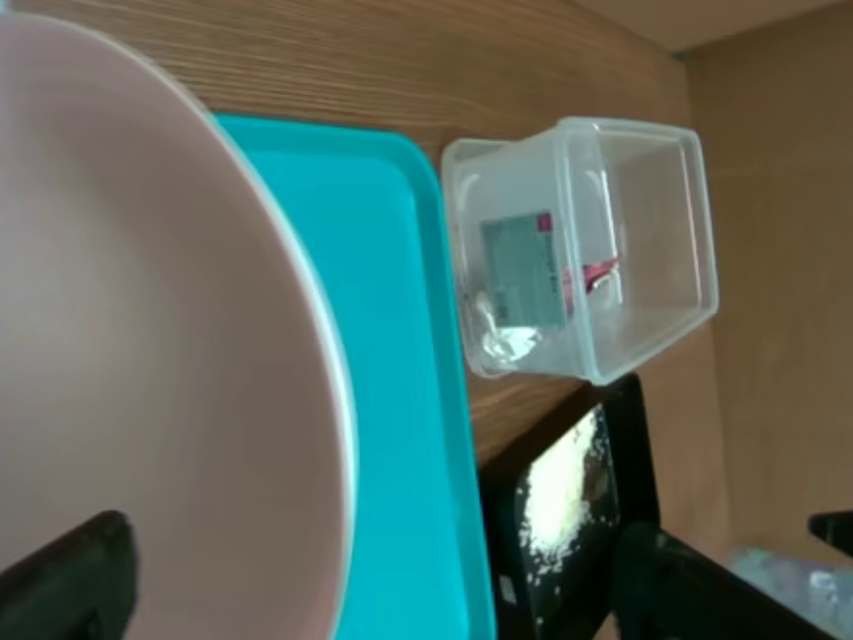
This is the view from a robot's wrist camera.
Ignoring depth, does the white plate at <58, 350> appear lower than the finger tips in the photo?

no

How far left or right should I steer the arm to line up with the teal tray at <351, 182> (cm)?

left by 1.7 cm

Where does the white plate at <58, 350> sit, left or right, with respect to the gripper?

left

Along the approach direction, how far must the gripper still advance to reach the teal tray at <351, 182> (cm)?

about 33.2 cm

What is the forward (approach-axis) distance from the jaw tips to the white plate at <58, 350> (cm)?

about 6.3 cm

